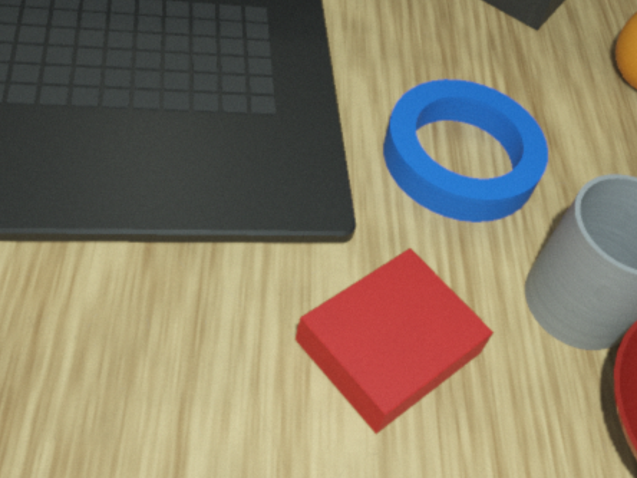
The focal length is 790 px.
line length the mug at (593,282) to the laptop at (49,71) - 36.7 cm
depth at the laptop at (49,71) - 52.6 cm
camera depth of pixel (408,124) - 52.9 cm
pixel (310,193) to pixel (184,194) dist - 7.8 cm
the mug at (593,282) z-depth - 42.4 cm
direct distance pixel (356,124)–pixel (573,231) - 18.9 cm
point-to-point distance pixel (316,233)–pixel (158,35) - 19.6 cm
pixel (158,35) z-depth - 56.2 cm
